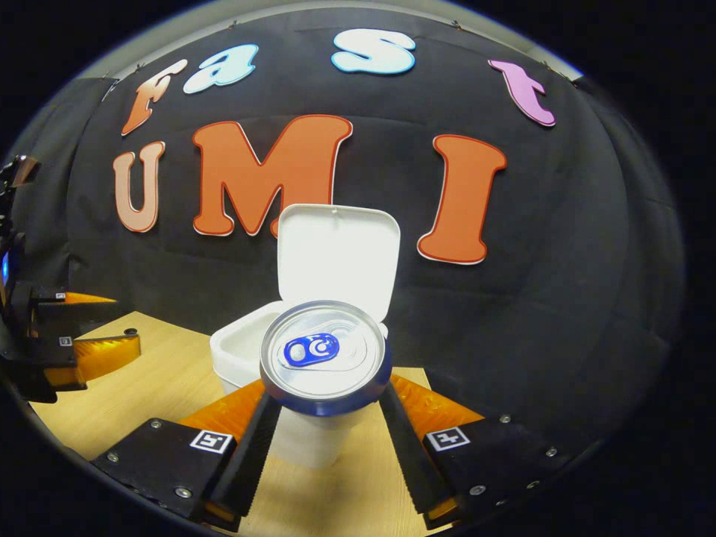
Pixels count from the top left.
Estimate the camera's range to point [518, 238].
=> Looks like 438 millimetres.
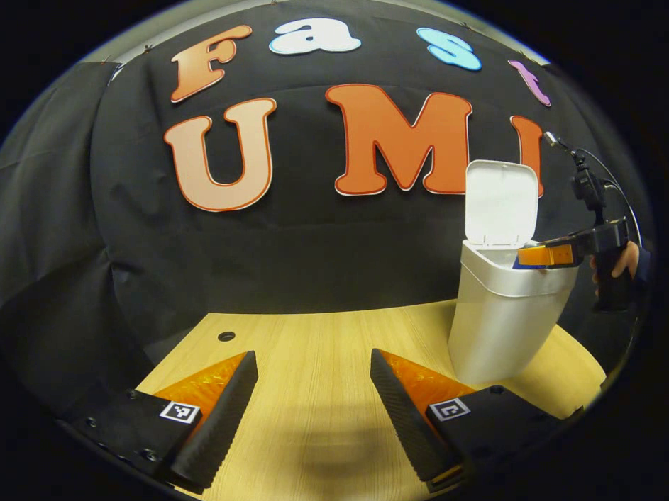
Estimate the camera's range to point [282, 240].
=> Looks like 540 millimetres.
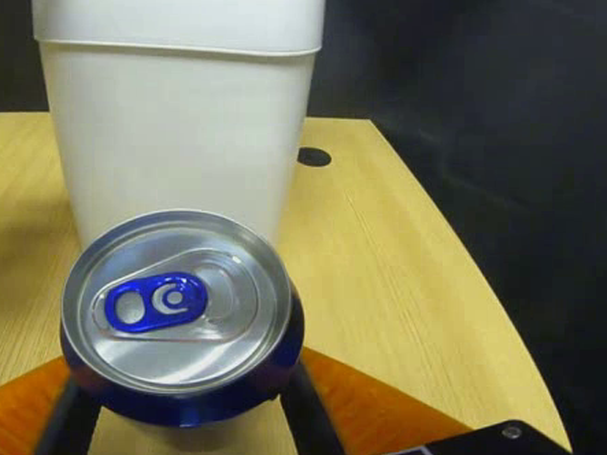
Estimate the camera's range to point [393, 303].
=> Looks like 385 millimetres.
